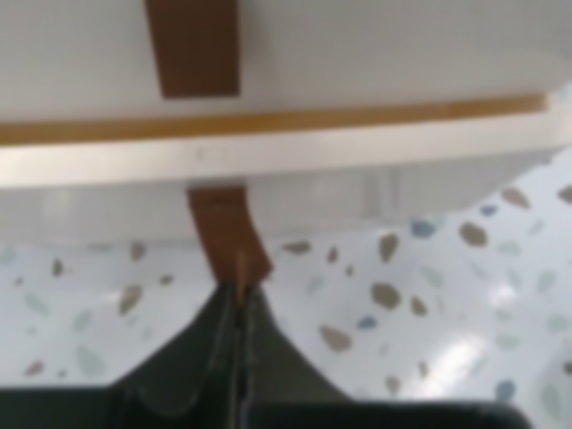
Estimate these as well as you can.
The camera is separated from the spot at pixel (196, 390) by 0.072 m.
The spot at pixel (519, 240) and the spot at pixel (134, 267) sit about 0.243 m from each other.
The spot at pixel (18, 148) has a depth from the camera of 0.149 m.
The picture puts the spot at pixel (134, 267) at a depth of 0.291 m.
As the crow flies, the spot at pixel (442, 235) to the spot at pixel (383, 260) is 0.043 m.
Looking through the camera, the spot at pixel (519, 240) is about 0.318 m away.
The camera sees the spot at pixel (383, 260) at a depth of 0.306 m.
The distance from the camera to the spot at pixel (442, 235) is 0.314 m.
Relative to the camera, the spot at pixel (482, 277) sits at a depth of 0.308 m.
